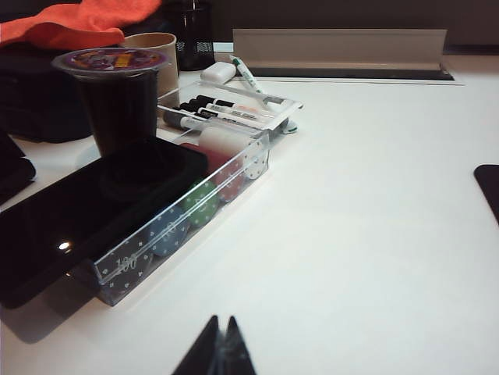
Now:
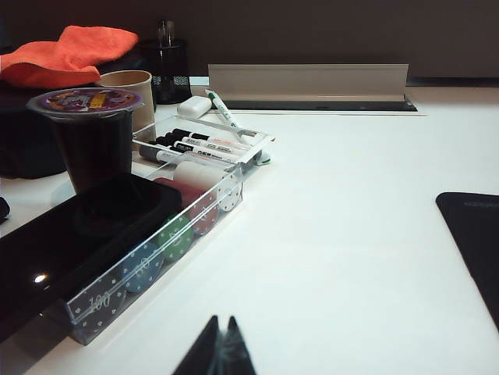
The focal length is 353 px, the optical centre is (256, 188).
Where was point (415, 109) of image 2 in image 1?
[452, 78]
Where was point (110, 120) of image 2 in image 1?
[135, 80]
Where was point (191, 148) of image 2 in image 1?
[215, 115]
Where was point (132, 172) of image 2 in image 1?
[157, 135]
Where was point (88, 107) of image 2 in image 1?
[113, 66]
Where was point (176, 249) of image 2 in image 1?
[201, 215]
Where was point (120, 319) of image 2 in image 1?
[146, 282]
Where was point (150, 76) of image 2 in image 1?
[174, 39]
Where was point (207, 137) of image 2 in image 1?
[232, 104]
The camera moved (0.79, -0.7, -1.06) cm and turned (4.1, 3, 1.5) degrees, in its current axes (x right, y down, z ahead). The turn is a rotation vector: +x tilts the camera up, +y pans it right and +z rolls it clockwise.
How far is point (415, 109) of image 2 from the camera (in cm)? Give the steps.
Same point in image 1: (452, 78)
Lens distortion: small
Corrected for the turn = (452, 78) rotated by (-4.1, -3, -1.5) degrees = (423, 103)
Parallax in x = 423 − 415 = 8 px, too small to triangulate
Estimated depth ≈ 58.2 cm
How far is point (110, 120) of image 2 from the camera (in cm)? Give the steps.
Same point in image 1: (135, 80)
Lens distortion: small
Corrected for the turn = (135, 80) rotated by (-4.1, -3, -1.5) degrees = (114, 109)
Parallax in y = 109 − 120 = -11 px
Pixels from centre = 109 − 188 = -79 px
Depth = (focal length × move down − pixels from centre × move ahead) / parallax = (353 × (-0.7) − (-79) × (-1.06)) / (-11) = (-247.1 − 83.74) / (-11) = -330.84 / (-11) = 30.1 cm
